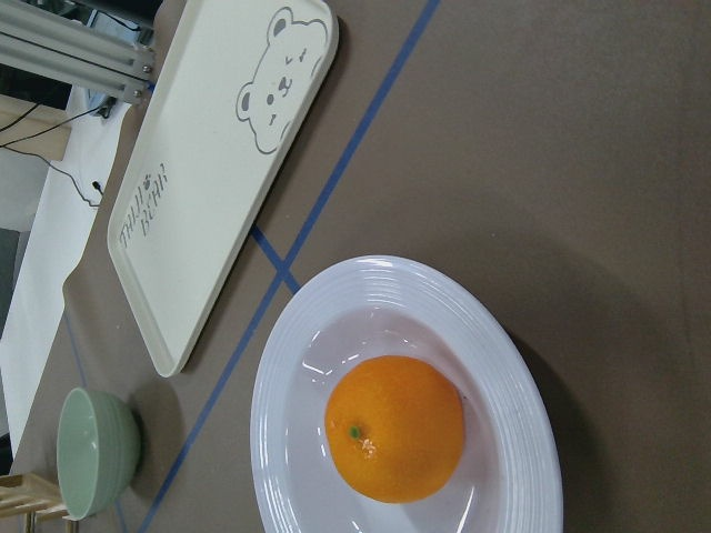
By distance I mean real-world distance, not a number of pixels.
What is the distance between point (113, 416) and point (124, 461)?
4.7 cm

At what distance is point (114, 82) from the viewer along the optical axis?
60.0 cm

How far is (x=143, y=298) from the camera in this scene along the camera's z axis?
0.58 meters

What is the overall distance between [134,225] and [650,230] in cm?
55.9

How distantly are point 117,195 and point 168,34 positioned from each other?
0.22 metres

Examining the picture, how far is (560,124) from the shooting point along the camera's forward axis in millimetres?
258

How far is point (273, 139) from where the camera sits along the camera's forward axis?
0.43 meters

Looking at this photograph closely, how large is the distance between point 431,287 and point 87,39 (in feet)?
1.72

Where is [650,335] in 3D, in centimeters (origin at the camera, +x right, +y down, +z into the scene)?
(12.7, 3.1, 22.1)

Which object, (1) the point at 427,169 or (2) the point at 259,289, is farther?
(2) the point at 259,289

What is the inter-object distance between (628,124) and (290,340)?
229 mm

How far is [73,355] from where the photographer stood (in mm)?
741

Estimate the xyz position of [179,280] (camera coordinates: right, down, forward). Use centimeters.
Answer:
(-18.1, 1.6, 52.6)

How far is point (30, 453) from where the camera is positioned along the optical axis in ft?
2.85

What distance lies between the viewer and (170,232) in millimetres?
549

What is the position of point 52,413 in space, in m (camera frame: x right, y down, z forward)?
(-0.472, 0.232, 0.796)

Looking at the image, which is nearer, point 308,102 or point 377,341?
point 377,341

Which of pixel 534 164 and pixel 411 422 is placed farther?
pixel 534 164

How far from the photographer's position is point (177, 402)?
0.51 meters

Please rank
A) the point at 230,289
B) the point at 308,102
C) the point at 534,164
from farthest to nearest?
the point at 230,289
the point at 308,102
the point at 534,164

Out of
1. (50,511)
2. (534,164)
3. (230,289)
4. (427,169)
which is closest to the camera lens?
(534,164)

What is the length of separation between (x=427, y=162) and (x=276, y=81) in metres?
0.18

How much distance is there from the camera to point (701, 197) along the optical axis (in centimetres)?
21.2
